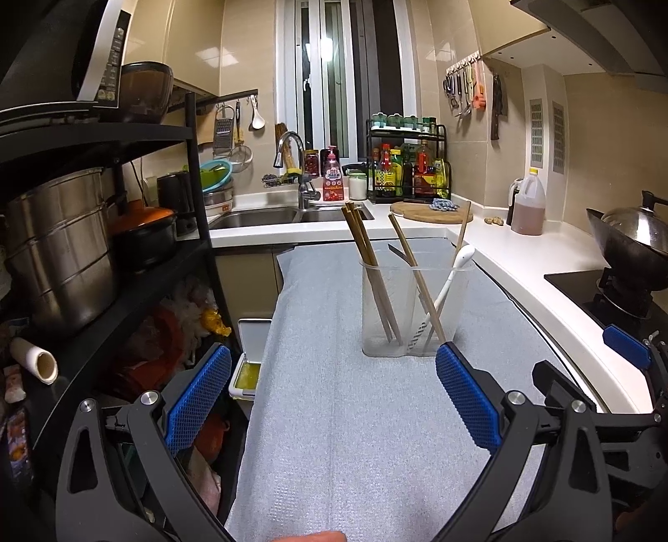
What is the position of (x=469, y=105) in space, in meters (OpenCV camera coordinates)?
(0.568, -0.699, 0.804)

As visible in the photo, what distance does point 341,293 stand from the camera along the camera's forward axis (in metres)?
0.55

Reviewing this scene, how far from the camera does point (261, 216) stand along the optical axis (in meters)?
1.13

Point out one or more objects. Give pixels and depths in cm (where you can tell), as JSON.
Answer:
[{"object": "white spoon", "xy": [449, 277], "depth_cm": 32.1}, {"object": "black shelf rack", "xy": [154, 272], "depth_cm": 55.3}, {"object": "clear plastic utensil holder", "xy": [378, 329]}, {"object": "sink", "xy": [272, 217], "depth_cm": 110.9}, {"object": "white counter", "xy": [543, 267], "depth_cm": 50.0}, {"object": "grey mat", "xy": [347, 438], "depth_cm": 24.9}]

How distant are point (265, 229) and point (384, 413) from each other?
0.71 meters

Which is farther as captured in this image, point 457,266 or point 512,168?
point 512,168

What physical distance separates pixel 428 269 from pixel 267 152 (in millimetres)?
1178

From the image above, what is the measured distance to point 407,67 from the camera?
3.476ft

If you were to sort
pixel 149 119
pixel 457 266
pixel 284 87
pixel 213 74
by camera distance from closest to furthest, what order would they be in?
pixel 457 266, pixel 149 119, pixel 213 74, pixel 284 87

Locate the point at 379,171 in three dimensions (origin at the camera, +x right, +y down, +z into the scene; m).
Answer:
(0.209, -0.471, 1.135)

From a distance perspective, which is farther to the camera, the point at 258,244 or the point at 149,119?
the point at 258,244

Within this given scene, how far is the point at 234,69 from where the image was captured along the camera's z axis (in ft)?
3.21

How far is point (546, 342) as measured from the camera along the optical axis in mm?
337

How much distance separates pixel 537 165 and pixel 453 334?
2.923ft

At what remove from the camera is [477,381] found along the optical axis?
0.253 ft

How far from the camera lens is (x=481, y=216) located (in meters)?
0.90

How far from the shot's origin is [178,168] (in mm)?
1081

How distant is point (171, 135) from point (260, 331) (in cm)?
75.0
